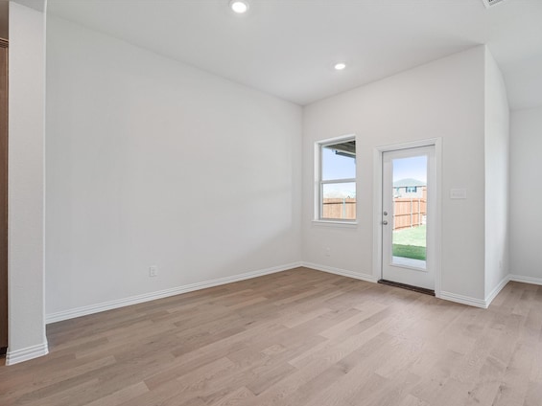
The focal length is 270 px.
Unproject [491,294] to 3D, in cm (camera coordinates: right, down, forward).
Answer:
(272, 113, 330)

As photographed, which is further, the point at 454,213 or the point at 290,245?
the point at 290,245

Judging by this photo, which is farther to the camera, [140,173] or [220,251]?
[220,251]

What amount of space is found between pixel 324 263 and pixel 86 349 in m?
3.51

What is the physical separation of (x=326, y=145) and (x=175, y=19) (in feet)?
10.1

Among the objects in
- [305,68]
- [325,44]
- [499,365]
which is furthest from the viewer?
[305,68]

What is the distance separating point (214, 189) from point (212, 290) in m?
1.40

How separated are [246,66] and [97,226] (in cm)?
270

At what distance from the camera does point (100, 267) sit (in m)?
2.98

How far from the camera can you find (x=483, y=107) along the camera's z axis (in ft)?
9.98

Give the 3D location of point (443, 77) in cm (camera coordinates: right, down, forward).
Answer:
(216, -157, 336)

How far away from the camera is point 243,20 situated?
2760 millimetres

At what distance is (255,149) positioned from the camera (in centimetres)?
444

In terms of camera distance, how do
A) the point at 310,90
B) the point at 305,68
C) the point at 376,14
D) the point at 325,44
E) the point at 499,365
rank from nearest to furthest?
the point at 499,365 < the point at 376,14 < the point at 325,44 < the point at 305,68 < the point at 310,90

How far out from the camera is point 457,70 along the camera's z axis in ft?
10.7

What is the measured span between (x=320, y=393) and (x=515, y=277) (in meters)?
4.36

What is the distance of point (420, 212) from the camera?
12.1 feet

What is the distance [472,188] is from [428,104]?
3.94 ft

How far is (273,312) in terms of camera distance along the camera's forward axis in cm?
294

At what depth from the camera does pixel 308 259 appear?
198 inches

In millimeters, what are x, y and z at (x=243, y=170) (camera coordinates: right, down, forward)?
(-430, -501, 4257)

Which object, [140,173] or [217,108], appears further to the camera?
[217,108]

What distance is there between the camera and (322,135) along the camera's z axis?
15.8ft
